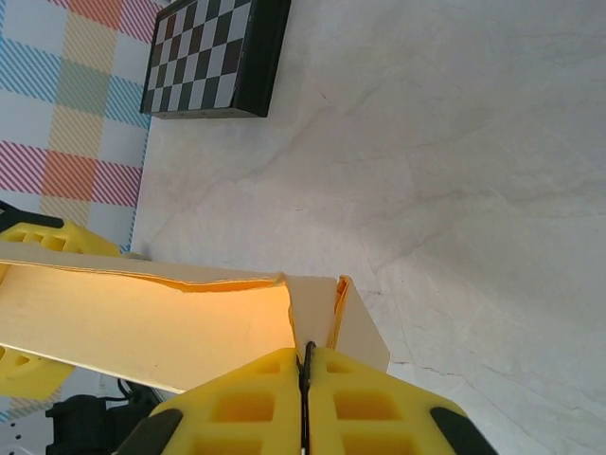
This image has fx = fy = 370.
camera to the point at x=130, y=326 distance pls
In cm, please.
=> 12.5 cm
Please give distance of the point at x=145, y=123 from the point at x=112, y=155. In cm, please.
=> 10.0 cm
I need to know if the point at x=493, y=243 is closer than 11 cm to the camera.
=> nope
